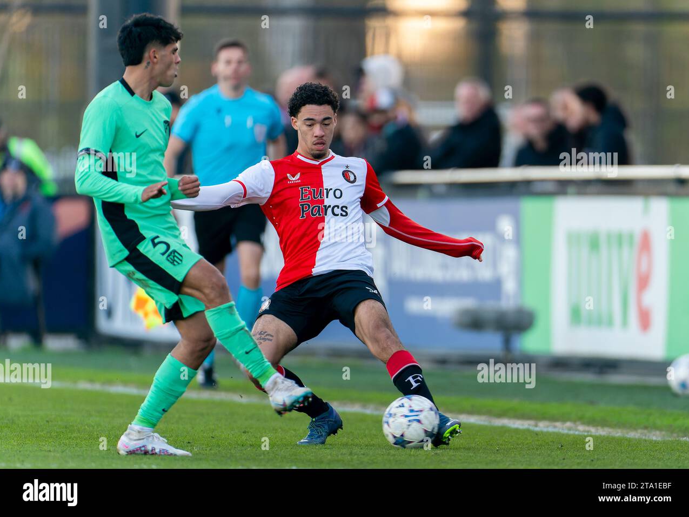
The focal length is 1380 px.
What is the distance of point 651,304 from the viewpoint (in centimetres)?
1137

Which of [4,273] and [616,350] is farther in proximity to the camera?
[4,273]

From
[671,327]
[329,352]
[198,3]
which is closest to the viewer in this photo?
[671,327]

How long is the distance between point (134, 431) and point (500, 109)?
1356 centimetres

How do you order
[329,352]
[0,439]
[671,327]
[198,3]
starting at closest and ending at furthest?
1. [0,439]
2. [671,327]
3. [329,352]
4. [198,3]

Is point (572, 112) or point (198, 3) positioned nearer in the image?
point (572, 112)

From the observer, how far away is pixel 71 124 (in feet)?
56.8

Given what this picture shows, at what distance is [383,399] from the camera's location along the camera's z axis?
1013 centimetres

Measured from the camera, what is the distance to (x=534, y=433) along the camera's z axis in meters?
8.15

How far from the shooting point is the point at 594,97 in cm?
1294

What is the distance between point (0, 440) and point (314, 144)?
2.28m

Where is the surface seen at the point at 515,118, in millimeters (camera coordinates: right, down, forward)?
(2037, -1661, 16450)

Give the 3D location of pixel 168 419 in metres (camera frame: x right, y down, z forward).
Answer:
(-1.08, 0.99, 8.47)

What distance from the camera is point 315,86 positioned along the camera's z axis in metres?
7.24

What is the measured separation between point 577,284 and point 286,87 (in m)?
4.62

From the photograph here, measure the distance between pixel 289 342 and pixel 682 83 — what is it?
13.5 meters

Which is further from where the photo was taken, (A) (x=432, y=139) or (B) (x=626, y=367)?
(A) (x=432, y=139)

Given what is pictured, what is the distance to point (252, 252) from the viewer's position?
10.3 meters

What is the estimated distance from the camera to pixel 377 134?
48.4 ft

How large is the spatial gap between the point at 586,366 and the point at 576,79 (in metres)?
7.99

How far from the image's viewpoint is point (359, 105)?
1544 centimetres

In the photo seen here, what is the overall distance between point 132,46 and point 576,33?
507 inches

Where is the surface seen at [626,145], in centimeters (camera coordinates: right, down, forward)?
(261, -104, 1278)
